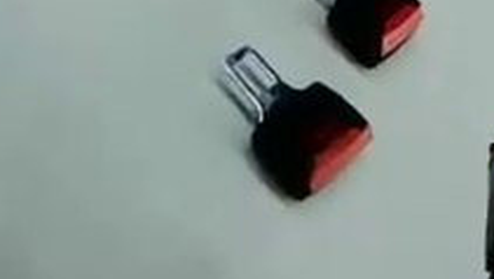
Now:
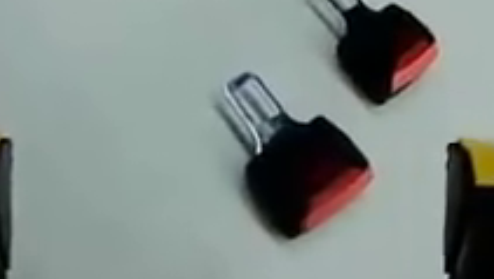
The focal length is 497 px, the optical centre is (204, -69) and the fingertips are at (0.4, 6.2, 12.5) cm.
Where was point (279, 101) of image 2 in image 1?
[276, 72]
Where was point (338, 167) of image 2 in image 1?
[338, 129]
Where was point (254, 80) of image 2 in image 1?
[251, 54]
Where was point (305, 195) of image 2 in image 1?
[308, 157]
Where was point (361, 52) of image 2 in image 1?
[350, 20]
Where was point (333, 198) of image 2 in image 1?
[335, 158]
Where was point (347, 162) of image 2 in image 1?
[346, 124]
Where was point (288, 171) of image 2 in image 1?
[290, 136]
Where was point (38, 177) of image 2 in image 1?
[44, 160]
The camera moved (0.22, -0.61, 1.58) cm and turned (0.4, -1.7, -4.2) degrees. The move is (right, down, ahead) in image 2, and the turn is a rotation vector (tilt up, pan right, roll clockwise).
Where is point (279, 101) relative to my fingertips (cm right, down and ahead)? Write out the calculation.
In image 1: (276, 72)
Lens distortion: too large to triangulate
Depth by eye ≈ 25.4 cm
Right of the camera ≈ 4.0 cm
Down from the camera ≈ 9.2 cm
From the fingertips = (right, down, depth) - fingertips = (4.0, 9.2, 25.4) - (0.4, 6.2, 12.5) = (3.6, 3.0, 12.9) cm
Between the fingers? no
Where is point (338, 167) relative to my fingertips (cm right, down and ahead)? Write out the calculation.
In image 1: (338, 129)
Lens distortion: too large to triangulate
Depth by eye ≈ 20.0 cm
Right of the camera ≈ 6.0 cm
Down from the camera ≈ 10.6 cm
From the fingertips = (right, down, depth) - fingertips = (6.0, 10.6, 20.0) - (0.4, 6.2, 12.5) = (5.6, 4.4, 7.5) cm
Between the fingers? no
